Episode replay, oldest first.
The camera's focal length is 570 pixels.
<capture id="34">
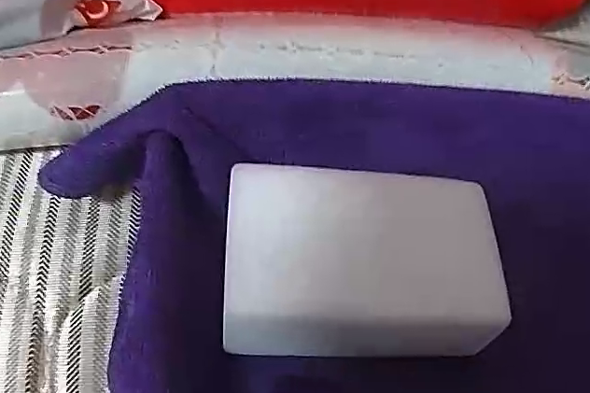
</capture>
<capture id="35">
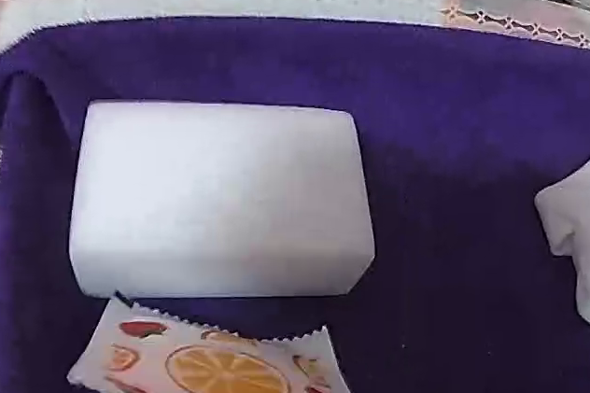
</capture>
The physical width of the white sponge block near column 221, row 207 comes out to six centimetres.
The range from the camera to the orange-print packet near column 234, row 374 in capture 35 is thirteen centimetres.
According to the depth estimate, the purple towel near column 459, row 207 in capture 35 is twenty-one centimetres from the camera.
